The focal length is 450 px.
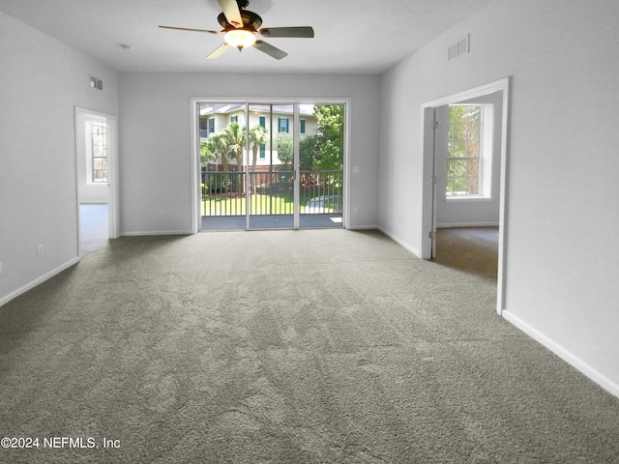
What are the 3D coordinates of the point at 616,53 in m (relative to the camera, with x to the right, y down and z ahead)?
(1.65, -0.96, 2.44)

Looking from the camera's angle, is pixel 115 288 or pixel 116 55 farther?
pixel 116 55

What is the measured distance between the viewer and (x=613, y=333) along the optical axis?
8.22 ft

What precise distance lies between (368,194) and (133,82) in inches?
162

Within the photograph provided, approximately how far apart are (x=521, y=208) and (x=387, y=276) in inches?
68.9

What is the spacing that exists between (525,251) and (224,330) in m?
2.30

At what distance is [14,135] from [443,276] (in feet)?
14.5

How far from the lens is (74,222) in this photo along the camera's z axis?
5.49m

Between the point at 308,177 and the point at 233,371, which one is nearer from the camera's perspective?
the point at 233,371

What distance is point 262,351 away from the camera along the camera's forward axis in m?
3.00

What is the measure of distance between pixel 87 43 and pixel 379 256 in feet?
14.0

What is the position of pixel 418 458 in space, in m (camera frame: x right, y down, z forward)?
(0.46, 0.96, 1.93)

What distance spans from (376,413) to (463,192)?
684 cm

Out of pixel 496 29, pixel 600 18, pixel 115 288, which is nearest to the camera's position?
pixel 600 18

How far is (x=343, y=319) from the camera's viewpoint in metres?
3.59

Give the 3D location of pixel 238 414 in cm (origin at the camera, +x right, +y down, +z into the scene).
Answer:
(-35, 91, 227)

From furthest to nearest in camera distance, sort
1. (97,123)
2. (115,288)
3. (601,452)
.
(97,123), (115,288), (601,452)

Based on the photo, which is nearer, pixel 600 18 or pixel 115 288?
pixel 600 18

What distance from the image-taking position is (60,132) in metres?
5.03

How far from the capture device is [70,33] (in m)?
4.76

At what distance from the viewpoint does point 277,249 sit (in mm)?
6164

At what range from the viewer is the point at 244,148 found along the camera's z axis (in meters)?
7.64

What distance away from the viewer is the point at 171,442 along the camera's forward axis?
2033 mm
